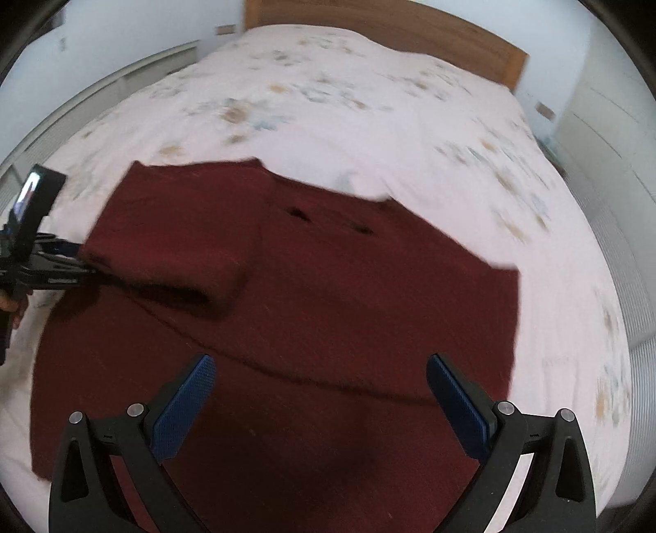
**Going by depth from the camera, is the spot at x=208, y=281 the nearer one relative to the spot at x=223, y=74? Yes or no?**
yes

**Going by depth from the camera, is the spot at x=345, y=413 the nearer one relative to the spot at x=515, y=270? Yes or no?**
yes

**Going by depth from the camera, is the spot at x=449, y=270 the nearer one relative to the spot at x=485, y=172? Yes or no?**
yes

**What's the depth of the spot at x=273, y=420 in this frame? Measure in meters.**
0.156

**In three-dimensional space, how far apart are the spot at x=223, y=74 and the spot at x=345, y=413? Measure in meters.**
0.937

